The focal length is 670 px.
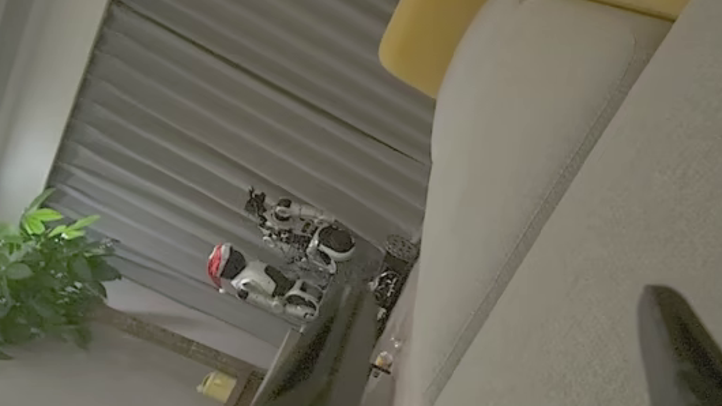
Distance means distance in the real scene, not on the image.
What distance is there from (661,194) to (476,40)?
6.682 feet

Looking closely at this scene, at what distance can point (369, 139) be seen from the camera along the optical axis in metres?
4.041

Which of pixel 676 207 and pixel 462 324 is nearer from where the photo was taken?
pixel 676 207

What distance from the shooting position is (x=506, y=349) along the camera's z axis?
44.0 centimetres

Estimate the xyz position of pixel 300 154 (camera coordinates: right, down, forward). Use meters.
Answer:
(-0.336, -0.279, 4.123)

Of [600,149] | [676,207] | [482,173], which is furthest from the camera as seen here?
[482,173]

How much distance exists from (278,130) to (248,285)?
2.996 ft

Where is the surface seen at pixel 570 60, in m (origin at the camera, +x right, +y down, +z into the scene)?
(0.267, -0.184, 0.842)

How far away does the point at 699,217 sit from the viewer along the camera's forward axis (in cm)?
28.5

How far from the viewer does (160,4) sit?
4.001 metres

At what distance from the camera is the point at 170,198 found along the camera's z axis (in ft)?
14.177

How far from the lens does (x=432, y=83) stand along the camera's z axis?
2.970m

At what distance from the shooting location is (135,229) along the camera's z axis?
4.418 meters

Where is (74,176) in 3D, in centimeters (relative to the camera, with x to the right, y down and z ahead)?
(-165.1, -14.5, 437.8)

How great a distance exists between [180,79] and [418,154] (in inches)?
54.82

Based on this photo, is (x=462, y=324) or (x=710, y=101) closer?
(x=710, y=101)

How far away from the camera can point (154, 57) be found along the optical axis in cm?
409.0

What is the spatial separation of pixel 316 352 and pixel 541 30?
1.151 metres

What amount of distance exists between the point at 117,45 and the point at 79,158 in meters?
0.717

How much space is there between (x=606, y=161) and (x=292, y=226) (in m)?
3.449

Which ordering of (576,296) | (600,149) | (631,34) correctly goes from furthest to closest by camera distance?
(631,34), (600,149), (576,296)

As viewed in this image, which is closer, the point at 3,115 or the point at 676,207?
the point at 676,207

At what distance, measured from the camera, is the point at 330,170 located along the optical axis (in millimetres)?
4126
